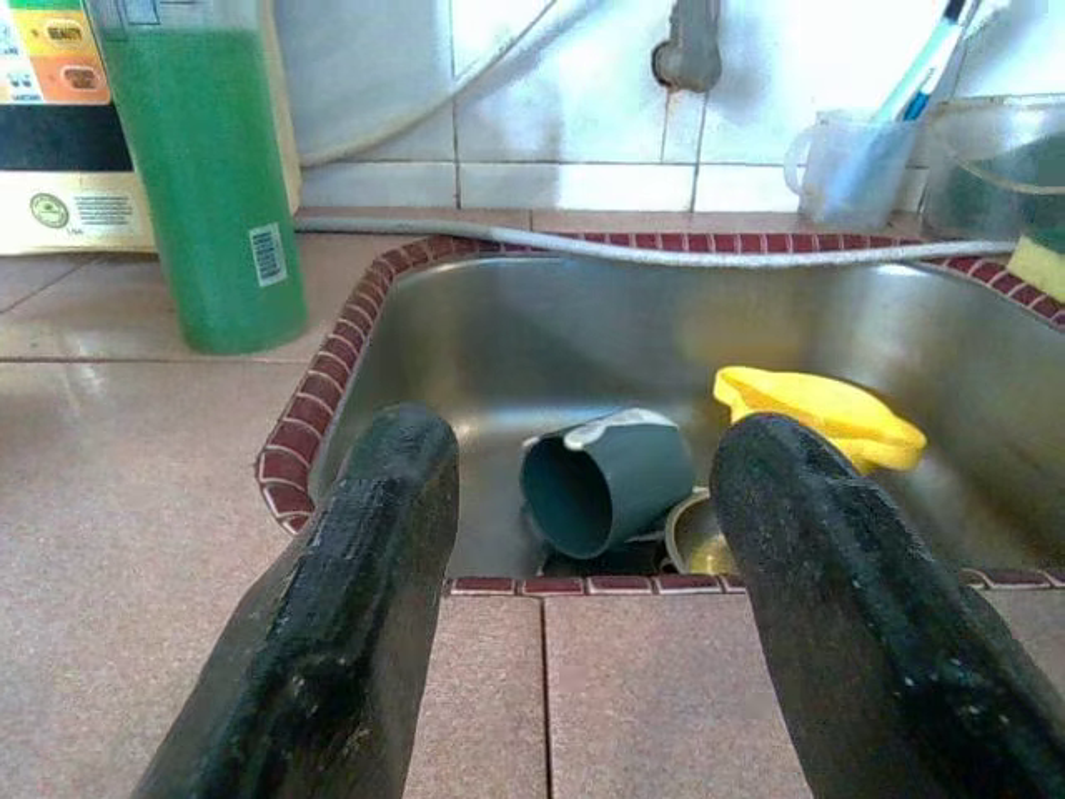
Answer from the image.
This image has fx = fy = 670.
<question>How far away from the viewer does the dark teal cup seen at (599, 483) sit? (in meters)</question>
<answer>0.418 m</answer>
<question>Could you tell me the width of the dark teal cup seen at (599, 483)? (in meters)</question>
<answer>0.076 m</answer>
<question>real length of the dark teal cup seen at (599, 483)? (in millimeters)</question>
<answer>112 mm</answer>
